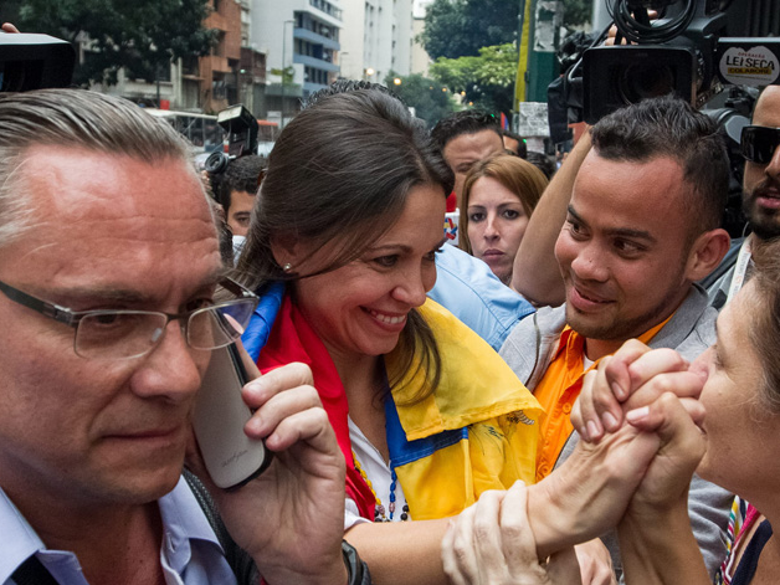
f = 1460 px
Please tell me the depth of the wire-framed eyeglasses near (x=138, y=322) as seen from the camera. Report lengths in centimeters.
Estimated at 88.6 centimeters.
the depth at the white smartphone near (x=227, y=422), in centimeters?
Close to 94.5 centimeters.
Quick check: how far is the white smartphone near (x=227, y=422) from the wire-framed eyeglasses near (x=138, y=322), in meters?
roughly 0.096 meters
